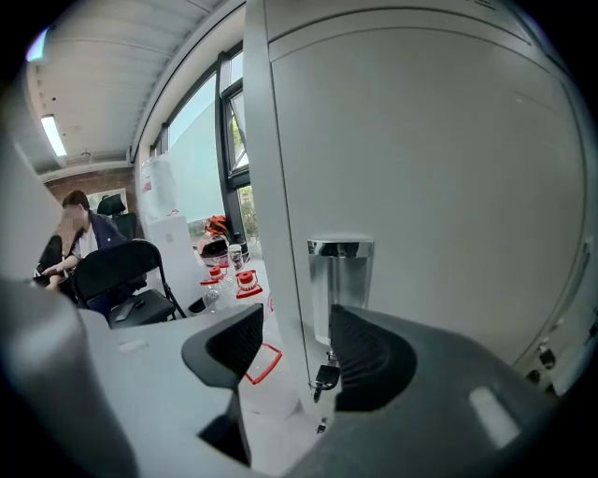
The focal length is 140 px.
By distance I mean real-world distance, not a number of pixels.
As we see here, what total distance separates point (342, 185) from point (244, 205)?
118.6 centimetres

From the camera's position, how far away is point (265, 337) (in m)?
0.346

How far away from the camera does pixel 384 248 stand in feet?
0.261

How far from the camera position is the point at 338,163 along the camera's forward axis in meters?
0.079

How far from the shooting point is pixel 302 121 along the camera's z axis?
0.080 metres

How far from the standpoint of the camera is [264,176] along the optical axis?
0.328 ft

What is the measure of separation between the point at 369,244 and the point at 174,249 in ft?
3.727

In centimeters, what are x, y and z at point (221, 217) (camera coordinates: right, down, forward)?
(-61.1, -16.3, 107.9)

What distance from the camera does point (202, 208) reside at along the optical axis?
4.411ft

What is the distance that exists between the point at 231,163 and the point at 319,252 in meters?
1.250

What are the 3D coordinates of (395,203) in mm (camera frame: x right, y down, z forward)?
(58, -19, 71)

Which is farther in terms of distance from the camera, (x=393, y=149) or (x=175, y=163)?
(x=175, y=163)

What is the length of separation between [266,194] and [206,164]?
1551 mm

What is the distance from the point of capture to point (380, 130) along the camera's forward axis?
0.205 ft

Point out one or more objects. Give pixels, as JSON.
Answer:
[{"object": "key", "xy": [326, 378]}, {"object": "chrome handle", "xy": [338, 279]}]

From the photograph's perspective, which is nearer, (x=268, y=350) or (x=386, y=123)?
(x=386, y=123)

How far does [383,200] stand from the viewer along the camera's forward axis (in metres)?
0.074

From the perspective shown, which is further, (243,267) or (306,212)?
(243,267)
